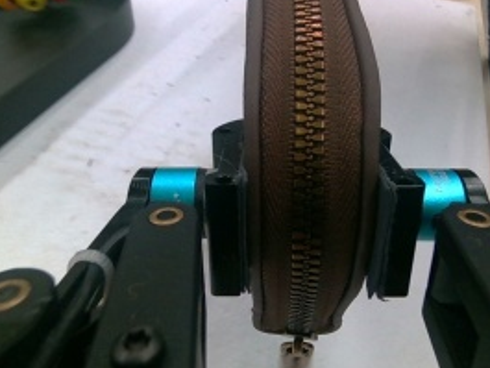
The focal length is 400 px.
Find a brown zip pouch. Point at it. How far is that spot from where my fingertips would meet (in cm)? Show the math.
Where the fingertips would meet: at (297, 176), depth: about 11.4 cm
Brown zip pouch: at (313, 78), depth: about 7.4 cm
Forward = object depth - fingertip depth = 7.4 - 11.4 = -4.0 cm
Right of the fingertips: about 0.0 cm
Down from the fingertips: about -2.1 cm
Straight-line distance = sqrt(forward^2 + right^2 + down^2) = sqrt((-4.0)^2 + 0.0^2 + (-2.1)^2) = 4.5 cm
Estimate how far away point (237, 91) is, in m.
0.29
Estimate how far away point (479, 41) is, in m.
0.37
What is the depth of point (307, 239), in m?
0.08
